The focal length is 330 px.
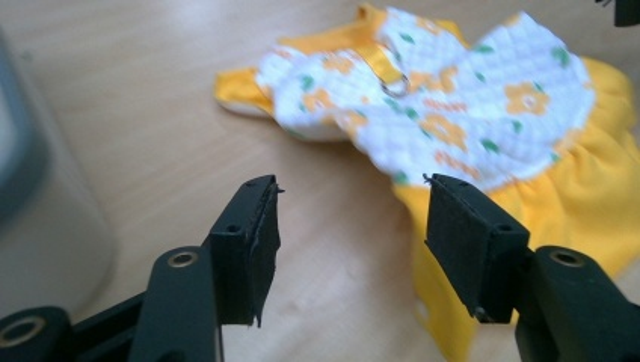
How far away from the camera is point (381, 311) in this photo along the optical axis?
0.169 metres

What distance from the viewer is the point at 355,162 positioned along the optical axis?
22.9 centimetres

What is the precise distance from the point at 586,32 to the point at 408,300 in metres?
0.369

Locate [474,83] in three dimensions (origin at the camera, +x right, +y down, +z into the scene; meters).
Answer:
(0.106, -0.067, 0.225)

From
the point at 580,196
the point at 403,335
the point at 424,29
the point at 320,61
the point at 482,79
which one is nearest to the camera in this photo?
the point at 403,335

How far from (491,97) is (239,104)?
0.592 feet

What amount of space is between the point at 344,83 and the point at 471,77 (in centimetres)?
8.9

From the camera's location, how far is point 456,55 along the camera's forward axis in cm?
27.0

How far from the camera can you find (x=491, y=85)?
0.223 m

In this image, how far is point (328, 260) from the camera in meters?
0.185

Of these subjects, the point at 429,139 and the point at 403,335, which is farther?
the point at 429,139

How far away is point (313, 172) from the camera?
22.2 centimetres

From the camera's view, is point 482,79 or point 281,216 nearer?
point 281,216

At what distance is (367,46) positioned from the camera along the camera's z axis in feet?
0.912

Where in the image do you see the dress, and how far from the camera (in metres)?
[468,113], 0.214 metres

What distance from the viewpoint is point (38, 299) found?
0.469 ft

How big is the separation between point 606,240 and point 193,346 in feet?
0.777

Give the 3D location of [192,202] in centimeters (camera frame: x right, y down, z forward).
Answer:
(-8.0, 1.4, 20.5)
